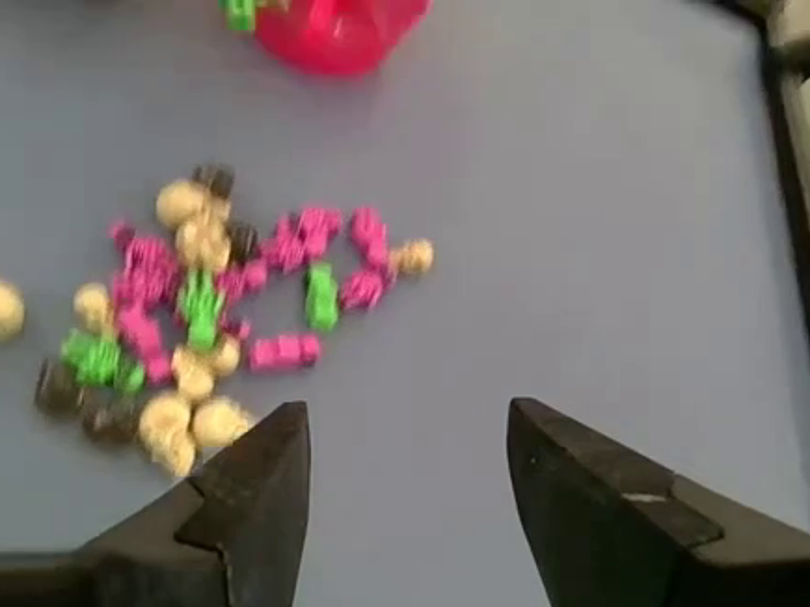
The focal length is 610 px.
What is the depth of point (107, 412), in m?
0.240
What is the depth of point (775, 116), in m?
0.511
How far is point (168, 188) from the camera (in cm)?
28.3
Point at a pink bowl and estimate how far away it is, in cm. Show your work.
Position in the image: (337, 28)
Opposite edges: (256, 39), (403, 39)
Size in the image = 403 − 256 = 147 px
True size ≈ 8.5 cm
Depth = focal length × true size / size in the image = 610 × 8.5 / 147 = 35.3 cm
